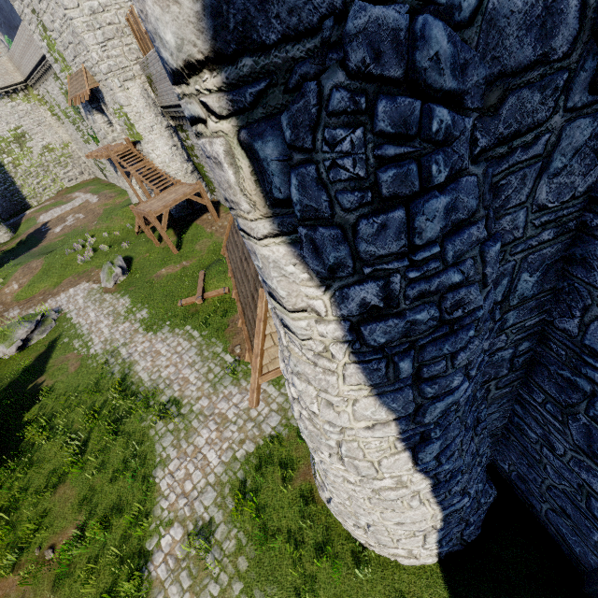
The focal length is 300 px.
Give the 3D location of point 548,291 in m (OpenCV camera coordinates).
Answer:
(3.10, -0.10, 3.71)

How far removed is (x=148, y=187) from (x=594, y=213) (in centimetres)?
2968

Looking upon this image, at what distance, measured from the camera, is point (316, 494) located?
795cm

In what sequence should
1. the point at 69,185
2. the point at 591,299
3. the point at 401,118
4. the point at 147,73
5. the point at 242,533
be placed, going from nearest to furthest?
the point at 401,118 < the point at 591,299 < the point at 242,533 < the point at 147,73 < the point at 69,185

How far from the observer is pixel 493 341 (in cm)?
401

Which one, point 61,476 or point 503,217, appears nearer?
point 503,217

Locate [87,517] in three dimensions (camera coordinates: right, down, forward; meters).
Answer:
(-6.52, 6.72, 9.21)

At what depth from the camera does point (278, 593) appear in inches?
265

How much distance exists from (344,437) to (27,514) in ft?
40.9

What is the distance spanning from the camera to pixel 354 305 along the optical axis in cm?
253

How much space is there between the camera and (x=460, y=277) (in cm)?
263

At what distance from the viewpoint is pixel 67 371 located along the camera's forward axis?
1487 cm

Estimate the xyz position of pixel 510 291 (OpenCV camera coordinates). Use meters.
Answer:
(2.46, -0.08, 3.47)

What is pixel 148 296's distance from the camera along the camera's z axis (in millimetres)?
17922

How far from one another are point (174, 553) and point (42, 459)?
24.0ft

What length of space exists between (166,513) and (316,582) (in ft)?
15.2

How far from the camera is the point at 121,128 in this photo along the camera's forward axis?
22969mm

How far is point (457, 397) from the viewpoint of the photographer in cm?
365

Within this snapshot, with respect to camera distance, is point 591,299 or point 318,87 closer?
point 318,87

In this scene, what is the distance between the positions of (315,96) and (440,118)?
0.83m

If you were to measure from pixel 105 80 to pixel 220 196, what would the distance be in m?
9.98

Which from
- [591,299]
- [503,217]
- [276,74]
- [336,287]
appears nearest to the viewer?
[276,74]

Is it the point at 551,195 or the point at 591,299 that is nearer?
the point at 551,195
